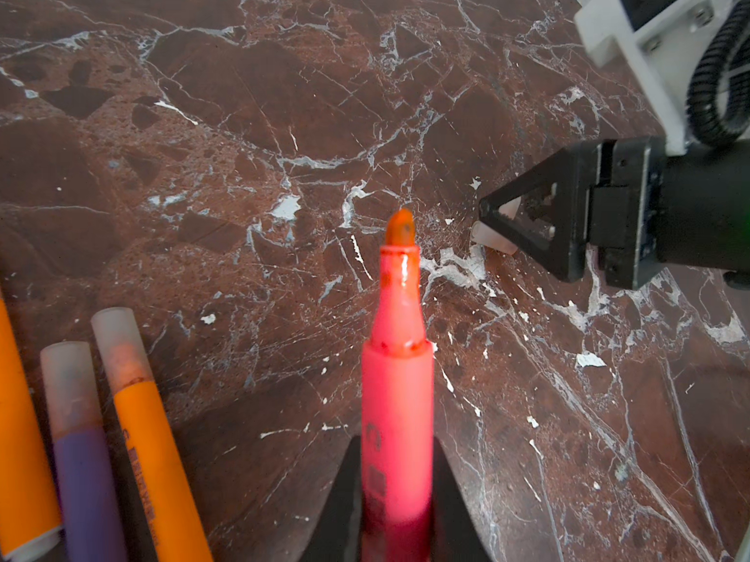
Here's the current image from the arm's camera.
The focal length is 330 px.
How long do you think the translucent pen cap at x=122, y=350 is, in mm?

35 mm.

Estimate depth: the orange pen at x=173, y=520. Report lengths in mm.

130 mm.

